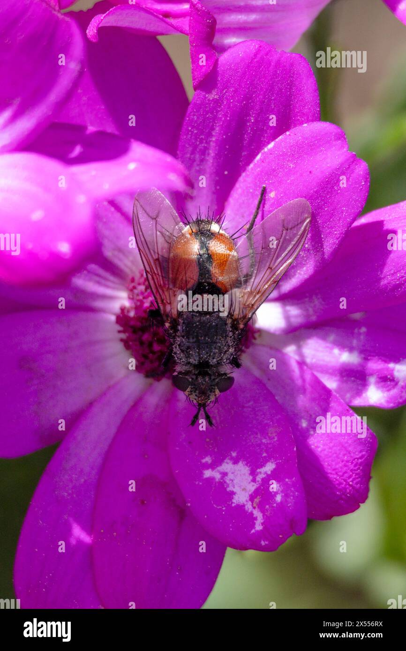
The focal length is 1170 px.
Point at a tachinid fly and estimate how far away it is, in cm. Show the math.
Position in the image: (211, 284)
Opposite edges: (191, 424), (264, 186)
Size in pixels = √((264 - 191)² + (424 - 186)²) = 249 px
Actual size ≈ 1.5 cm
Distance from the camera = focal length × actual size / size in pixels = 1170 × 1.5 / 249 = 7.0 cm
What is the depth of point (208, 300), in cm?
6.8
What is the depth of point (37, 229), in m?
0.058
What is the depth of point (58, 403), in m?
0.070
